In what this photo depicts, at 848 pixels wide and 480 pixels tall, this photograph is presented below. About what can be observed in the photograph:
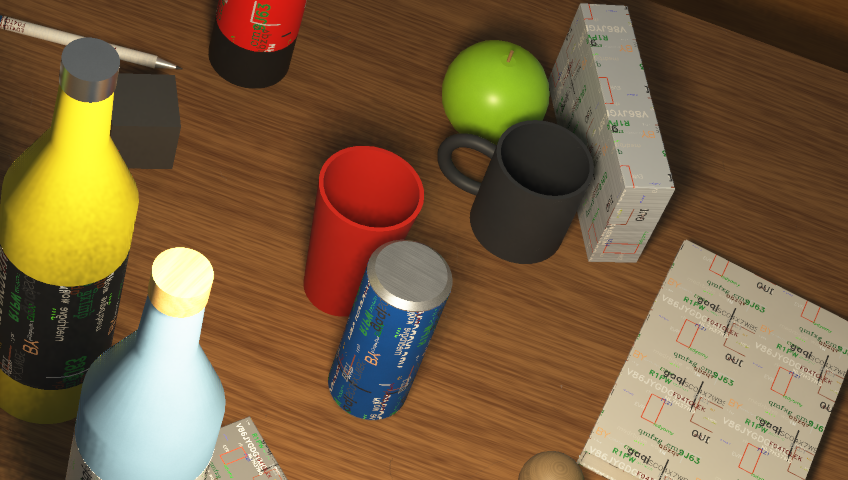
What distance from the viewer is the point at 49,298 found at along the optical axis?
115.1cm

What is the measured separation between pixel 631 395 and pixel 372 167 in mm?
232

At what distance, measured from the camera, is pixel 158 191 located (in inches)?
54.57

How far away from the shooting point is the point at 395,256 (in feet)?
4.030

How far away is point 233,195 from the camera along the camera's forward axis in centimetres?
139.9

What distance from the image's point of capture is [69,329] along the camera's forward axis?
1178mm

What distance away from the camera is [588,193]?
1.437 meters

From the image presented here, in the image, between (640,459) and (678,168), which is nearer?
(640,459)

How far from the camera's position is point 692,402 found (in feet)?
4.466

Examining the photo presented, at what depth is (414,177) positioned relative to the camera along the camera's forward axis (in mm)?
1300

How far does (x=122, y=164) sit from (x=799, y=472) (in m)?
0.513

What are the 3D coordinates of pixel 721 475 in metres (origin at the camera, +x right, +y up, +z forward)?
(0.195, -0.155, 1.331)

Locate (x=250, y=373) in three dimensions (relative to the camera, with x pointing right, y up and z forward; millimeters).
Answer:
(-113, -87, 1315)

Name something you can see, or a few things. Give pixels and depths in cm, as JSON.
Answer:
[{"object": "bottle", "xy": [64, 243], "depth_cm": 111.2}, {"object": "pen", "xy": [68, 37], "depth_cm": 143.8}]

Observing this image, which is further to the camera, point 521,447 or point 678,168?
point 678,168

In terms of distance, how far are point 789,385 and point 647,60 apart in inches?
12.15

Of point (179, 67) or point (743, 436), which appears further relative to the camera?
point (179, 67)

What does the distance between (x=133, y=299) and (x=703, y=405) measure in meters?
0.386
